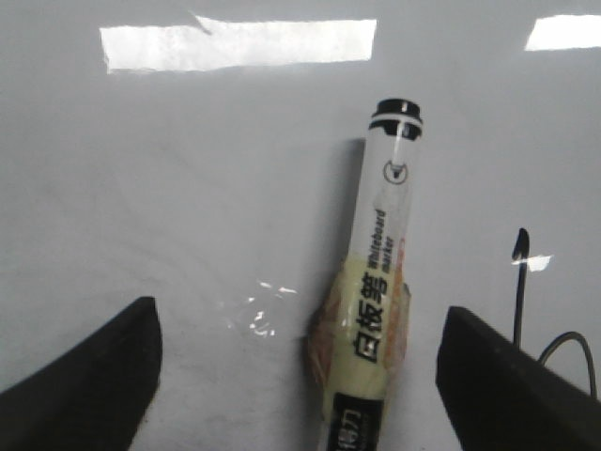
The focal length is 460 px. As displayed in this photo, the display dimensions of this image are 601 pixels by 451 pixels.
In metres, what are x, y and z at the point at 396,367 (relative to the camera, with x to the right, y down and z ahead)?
(0.025, 0.042, 0.122)

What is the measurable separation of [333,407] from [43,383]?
67 mm

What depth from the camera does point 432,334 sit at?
0.461 ft

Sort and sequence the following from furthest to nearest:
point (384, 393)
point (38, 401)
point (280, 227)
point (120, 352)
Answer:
point (280, 227), point (384, 393), point (120, 352), point (38, 401)

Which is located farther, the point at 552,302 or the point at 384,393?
the point at 552,302

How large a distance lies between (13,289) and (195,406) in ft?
0.180

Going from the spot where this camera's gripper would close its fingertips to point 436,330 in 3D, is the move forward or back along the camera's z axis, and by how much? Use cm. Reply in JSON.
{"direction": "forward", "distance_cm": 2.5}

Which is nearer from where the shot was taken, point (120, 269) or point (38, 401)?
point (38, 401)

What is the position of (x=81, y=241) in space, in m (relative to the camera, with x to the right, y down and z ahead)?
(-0.057, 0.009, 0.122)

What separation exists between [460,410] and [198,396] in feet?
0.219

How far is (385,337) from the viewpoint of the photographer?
0.117 meters

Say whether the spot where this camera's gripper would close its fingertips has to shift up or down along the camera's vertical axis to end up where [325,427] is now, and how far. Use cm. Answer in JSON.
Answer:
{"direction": "down", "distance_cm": 2.2}

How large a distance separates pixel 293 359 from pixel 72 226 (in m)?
0.069

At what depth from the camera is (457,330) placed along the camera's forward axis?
10.5cm

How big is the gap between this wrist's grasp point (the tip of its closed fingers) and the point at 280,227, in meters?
0.035

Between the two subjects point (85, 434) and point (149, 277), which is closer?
point (85, 434)

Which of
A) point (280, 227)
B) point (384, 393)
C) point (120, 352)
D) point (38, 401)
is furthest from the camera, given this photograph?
point (280, 227)

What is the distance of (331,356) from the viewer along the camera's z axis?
0.119m

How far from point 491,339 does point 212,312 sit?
0.229 feet

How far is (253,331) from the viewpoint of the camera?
0.416 ft

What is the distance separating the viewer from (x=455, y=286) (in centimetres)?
14.5

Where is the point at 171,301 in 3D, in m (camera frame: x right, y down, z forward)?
(-0.035, 0.025, 0.125)

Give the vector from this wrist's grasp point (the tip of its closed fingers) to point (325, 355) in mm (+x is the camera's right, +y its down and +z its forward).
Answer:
(7, 6, 4)

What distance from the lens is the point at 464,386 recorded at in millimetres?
101

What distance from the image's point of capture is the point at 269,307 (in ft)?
0.427

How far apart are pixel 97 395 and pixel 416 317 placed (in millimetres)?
91

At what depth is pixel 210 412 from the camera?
12.5 cm
